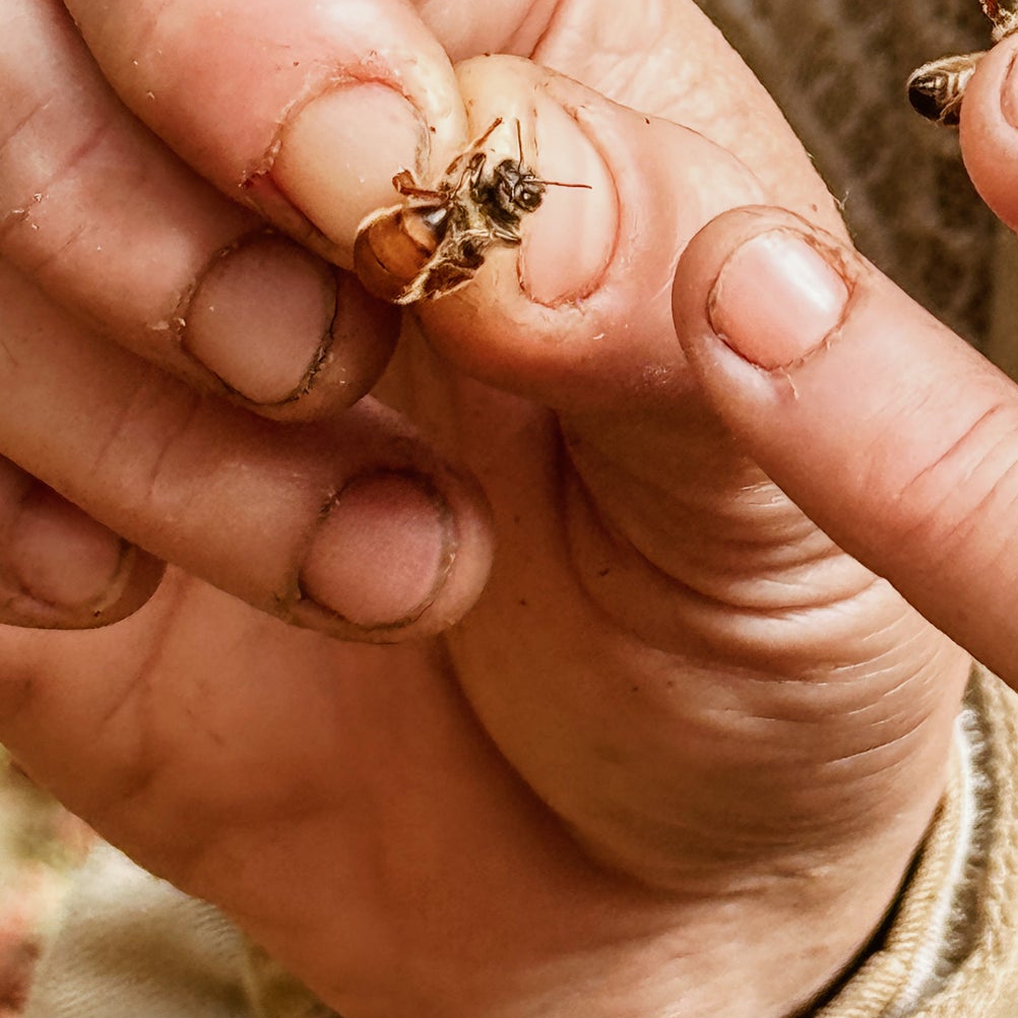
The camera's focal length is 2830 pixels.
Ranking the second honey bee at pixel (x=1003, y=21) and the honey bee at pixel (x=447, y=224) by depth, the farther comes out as the second honey bee.
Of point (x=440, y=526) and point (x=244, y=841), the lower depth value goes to point (x=440, y=526).
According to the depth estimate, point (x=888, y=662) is 19 centimetres from the camera.
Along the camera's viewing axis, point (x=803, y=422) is 15 centimetres out.
